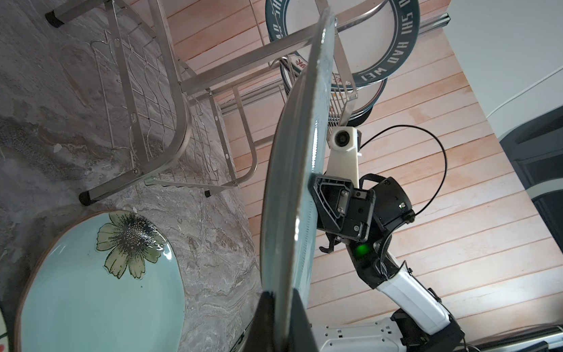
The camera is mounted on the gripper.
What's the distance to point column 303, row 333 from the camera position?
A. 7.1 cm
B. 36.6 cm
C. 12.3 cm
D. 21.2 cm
A
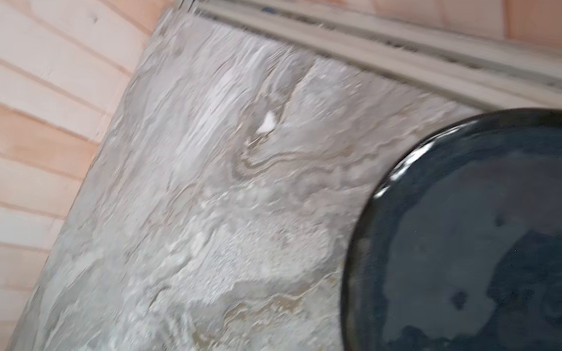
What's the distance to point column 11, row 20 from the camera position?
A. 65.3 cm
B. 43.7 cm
B
